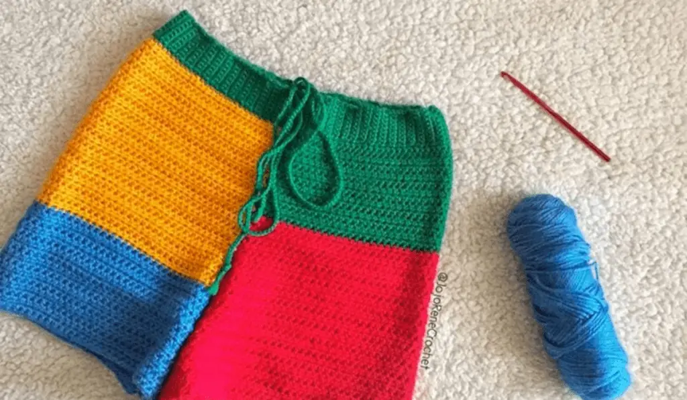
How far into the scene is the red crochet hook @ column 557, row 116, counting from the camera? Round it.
about 108 centimetres
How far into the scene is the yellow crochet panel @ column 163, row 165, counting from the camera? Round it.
about 101 centimetres
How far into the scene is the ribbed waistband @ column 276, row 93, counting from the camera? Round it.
about 103 centimetres
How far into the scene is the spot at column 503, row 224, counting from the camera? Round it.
about 107 centimetres
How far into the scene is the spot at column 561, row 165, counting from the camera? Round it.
about 108 centimetres
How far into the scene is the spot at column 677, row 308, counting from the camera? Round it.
about 106 centimetres
